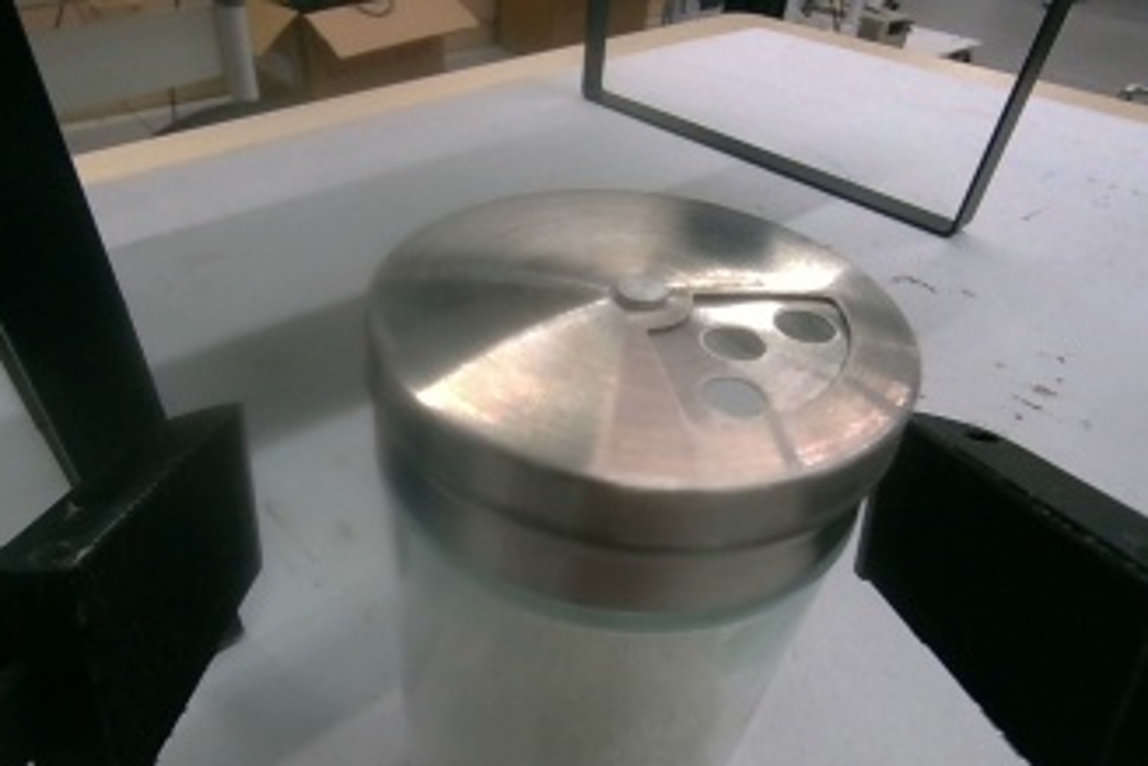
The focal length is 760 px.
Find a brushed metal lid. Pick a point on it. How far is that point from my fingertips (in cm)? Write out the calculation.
Where the fingertips would meet: pixel (548, 471), depth ≈ 11.4 cm
Brushed metal lid: pixel (645, 369), depth ≈ 6.0 cm
Ahead = object depth - fingertip depth = 6.0 - 11.4 = -5.4 cm
Right of the fingertips ≈ 0.3 cm
Down from the fingertips ≈ -1.2 cm
Total distance = √(ahead² + right² + down²) = √((-5.4)² + 0.3² + (-1.2)²) = 5.5 cm
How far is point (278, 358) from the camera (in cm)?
22.9
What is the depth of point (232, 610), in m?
0.093
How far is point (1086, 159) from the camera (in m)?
0.370
